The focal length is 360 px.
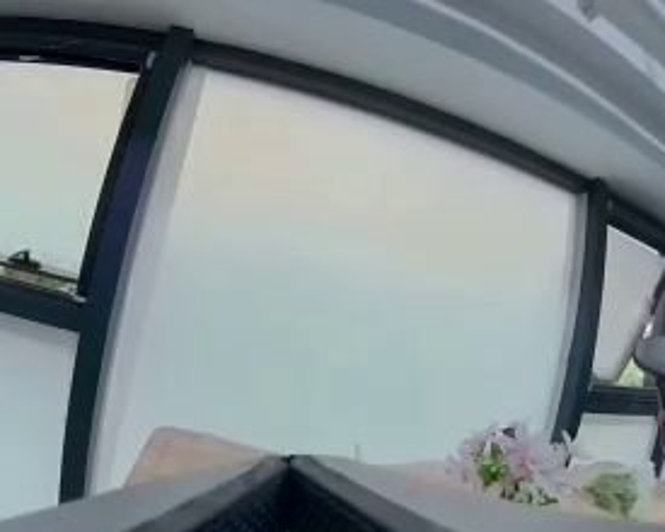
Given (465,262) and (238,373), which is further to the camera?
(465,262)

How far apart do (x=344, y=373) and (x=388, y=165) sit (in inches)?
27.40

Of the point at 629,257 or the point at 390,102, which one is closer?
the point at 390,102

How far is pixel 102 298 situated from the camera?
0.844 m

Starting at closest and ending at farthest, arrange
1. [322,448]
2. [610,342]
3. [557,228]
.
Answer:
[322,448] < [557,228] < [610,342]

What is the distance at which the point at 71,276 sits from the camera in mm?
1002

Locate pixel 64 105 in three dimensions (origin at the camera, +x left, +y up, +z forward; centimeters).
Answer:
(88.5, 55.9, 99.0)

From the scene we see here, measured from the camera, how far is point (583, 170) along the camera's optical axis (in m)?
1.356

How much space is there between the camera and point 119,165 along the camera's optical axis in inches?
35.00

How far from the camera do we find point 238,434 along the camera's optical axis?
3.330 feet

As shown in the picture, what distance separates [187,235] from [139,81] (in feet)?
1.624

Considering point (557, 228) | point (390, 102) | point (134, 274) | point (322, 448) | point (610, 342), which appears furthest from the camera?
point (610, 342)

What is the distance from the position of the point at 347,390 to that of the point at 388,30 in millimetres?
1049

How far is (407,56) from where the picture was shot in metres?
0.982

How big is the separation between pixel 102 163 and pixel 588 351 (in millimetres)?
1907

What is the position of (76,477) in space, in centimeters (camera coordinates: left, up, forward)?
(70.4, -59.1, 77.8)

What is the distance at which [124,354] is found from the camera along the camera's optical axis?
3.111 feet

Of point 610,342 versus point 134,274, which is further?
point 610,342

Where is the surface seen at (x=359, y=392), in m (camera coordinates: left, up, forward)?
(-0.089, -0.403, 1.124)

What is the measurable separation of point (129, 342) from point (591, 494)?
1.266m

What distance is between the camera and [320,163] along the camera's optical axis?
1.150m

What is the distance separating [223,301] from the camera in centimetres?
103.7

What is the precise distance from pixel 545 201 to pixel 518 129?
1.138 feet
